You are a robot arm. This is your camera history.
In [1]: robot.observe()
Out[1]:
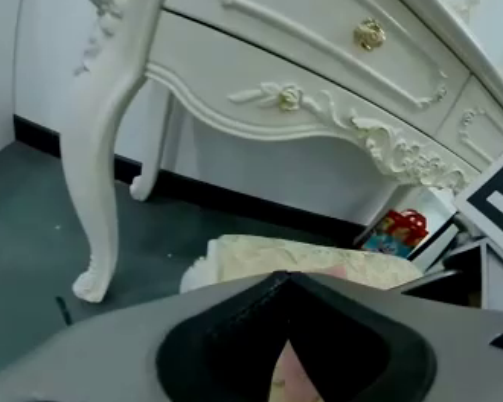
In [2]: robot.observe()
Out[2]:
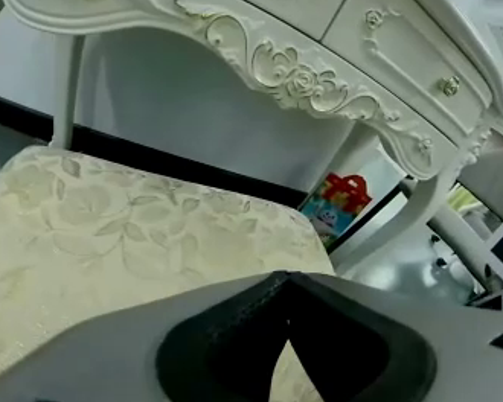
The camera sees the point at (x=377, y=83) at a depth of 25.3 cm.
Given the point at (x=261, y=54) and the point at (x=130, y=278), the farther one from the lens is the point at (x=261, y=54).
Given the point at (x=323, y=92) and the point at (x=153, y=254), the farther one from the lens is the point at (x=323, y=92).
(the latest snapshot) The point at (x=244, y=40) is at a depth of 20.7 cm.
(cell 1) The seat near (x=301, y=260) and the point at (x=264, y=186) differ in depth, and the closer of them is the seat near (x=301, y=260).
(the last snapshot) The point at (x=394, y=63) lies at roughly 23.2 cm from the camera.
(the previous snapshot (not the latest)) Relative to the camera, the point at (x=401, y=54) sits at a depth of 19.7 cm.
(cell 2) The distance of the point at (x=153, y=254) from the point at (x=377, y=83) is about 32.3 cm.
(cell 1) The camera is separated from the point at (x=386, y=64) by 20.5 cm.
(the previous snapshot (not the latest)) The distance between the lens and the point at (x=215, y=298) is 8.9 cm.
